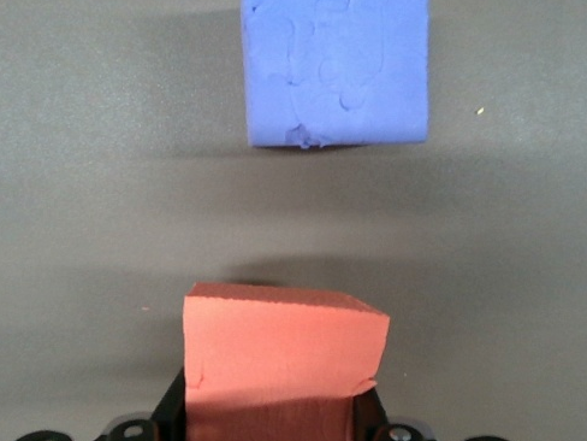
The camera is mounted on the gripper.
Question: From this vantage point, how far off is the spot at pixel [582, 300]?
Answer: ~24.0 cm

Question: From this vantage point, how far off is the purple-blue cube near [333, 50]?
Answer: ~15.5 cm

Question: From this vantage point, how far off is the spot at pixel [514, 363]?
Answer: ~24.1 cm

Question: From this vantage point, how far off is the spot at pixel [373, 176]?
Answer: ~22.0 cm

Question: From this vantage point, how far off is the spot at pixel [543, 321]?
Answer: ~23.9 cm

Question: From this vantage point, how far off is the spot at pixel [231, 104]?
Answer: ~20.9 cm

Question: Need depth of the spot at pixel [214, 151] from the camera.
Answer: ~21.1 cm

